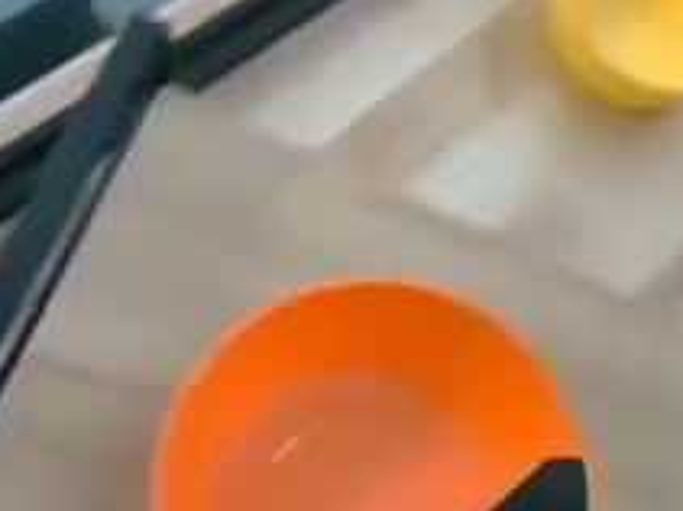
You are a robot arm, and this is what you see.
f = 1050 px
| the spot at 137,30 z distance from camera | 34.0 cm |
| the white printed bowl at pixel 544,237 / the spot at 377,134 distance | Not visible |
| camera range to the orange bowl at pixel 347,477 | 32.5 cm |
